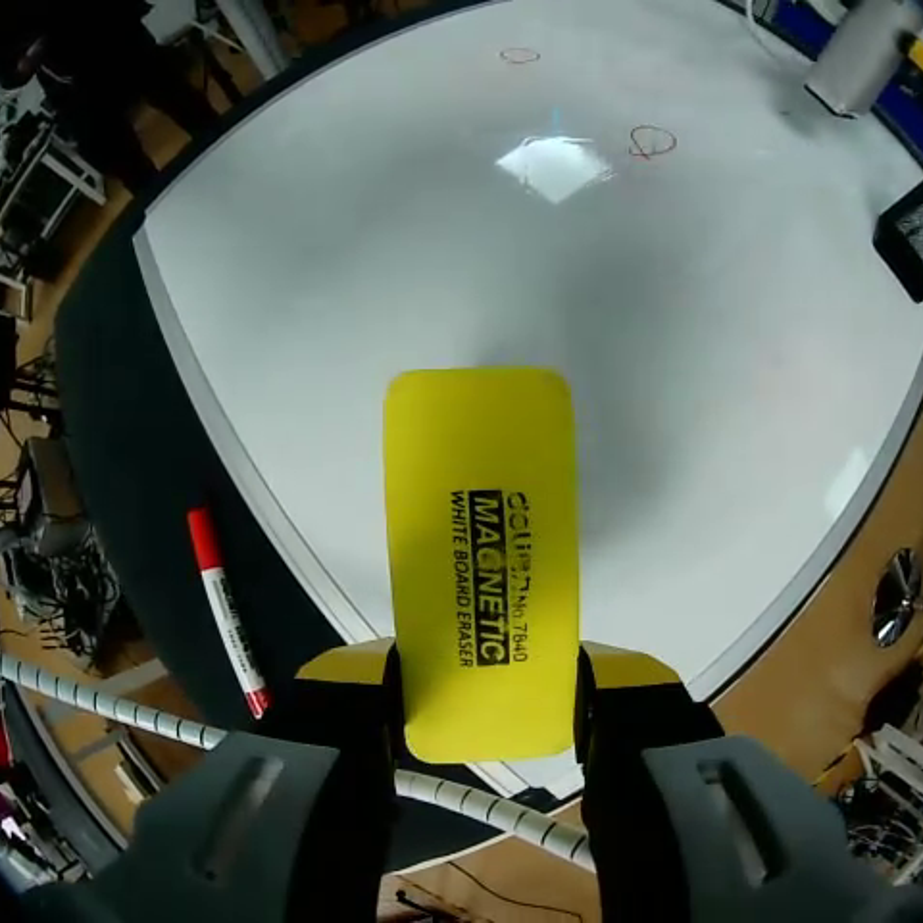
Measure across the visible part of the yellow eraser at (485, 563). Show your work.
Real size: about 4.3 cm
Edge pixels: (390, 568), (576, 560)
Size in the image = sqrt((576 - 390)^2 + (568 - 560)^2) = 186 px
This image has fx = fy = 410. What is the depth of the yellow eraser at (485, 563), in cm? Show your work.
Distance from the camera = focal length * real size / size in the image = 410 * 4.3 / 186 = 9.5 cm
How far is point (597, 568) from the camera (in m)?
0.19
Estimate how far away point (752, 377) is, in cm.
18.7
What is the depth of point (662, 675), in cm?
7.7
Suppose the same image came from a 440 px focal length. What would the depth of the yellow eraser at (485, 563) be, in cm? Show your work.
Distance from the camera = focal length * real size / size in the image = 440 * 4.3 / 186 = 10.2 cm
